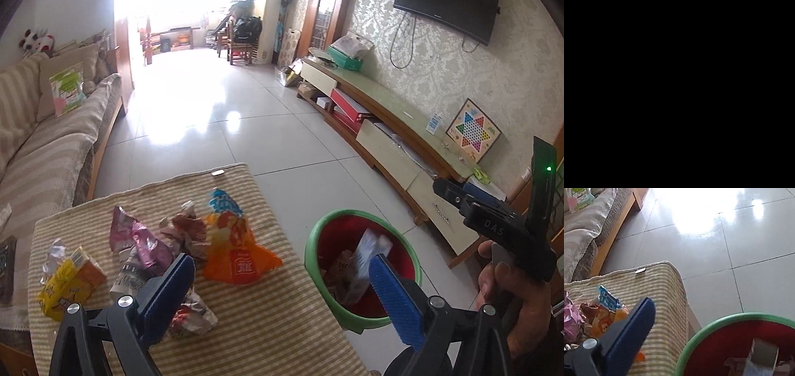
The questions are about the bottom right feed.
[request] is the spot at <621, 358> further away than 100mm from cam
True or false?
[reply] false
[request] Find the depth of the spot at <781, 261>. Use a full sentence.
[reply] The camera depth at the spot at <781, 261> is 949mm.
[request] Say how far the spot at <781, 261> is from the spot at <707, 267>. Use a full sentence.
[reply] The distance of the spot at <781, 261> from the spot at <707, 267> is about 385mm.
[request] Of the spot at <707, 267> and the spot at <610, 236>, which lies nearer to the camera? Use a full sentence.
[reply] In this photo, of the spot at <707, 267> and the spot at <610, 236>, the one closer to the camera is the spot at <707, 267>.
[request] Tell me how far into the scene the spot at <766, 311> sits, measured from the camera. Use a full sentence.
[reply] The camera is separated from the spot at <766, 311> by 806mm.
